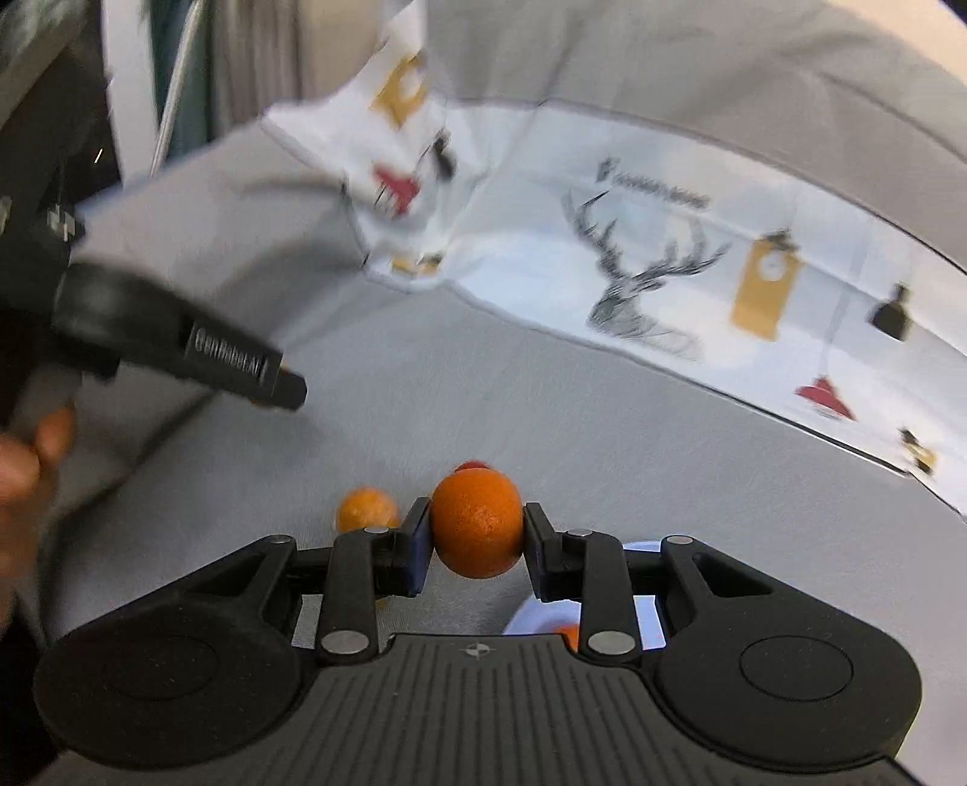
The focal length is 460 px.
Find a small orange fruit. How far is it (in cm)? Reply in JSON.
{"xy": [367, 509], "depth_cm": 25.2}
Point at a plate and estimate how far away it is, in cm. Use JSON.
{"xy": [532, 616], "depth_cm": 23.1}
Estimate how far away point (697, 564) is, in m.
0.080
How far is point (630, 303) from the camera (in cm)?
47.4
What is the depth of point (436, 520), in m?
0.127
